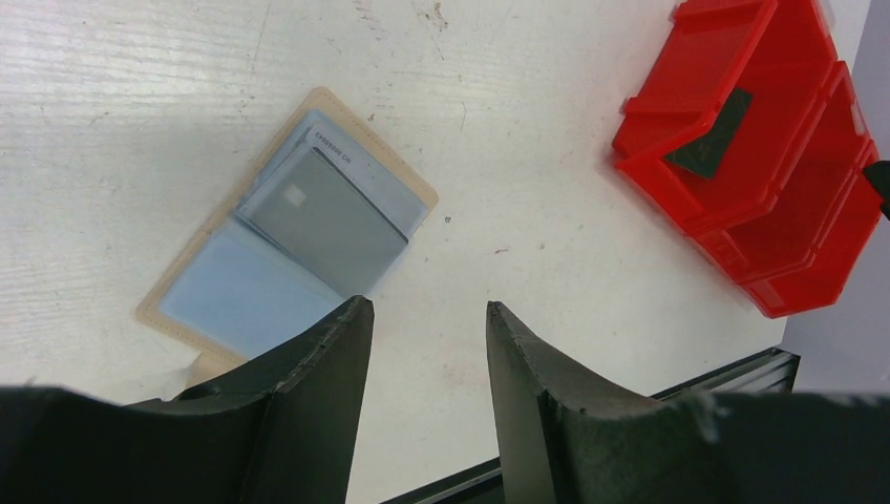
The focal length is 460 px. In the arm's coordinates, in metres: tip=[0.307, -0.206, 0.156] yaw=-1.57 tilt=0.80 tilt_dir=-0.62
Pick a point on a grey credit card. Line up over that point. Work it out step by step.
Grey credit card: pixel (306, 209)
Where the gripper would land: (313, 233)
Offset right in the image ≈ -0.003 m
Offset up in the image ≈ 0.015 m
Image right, in the arm's axes = (cos(yaw), sin(yaw)) = (cos(-1.57), sin(-1.57)) = (0.001, -1.000)
Image up, in the arm's axes = (-sin(yaw), cos(yaw)) = (1.000, 0.001)
Move = offset right * image right + offset up * image up = -0.003 * (0.001, -1.000) + 0.015 * (1.000, 0.001) = (0.015, 0.003) m
Goal = tip + move = (0.307, -0.206) + (0.015, 0.003) = (0.322, -0.203) m
Length of the move = sqrt(0.015^2 + 0.003^2) = 0.015 m
Lined up already (within 0.02 m)? 0.015 < 0.02, so yes
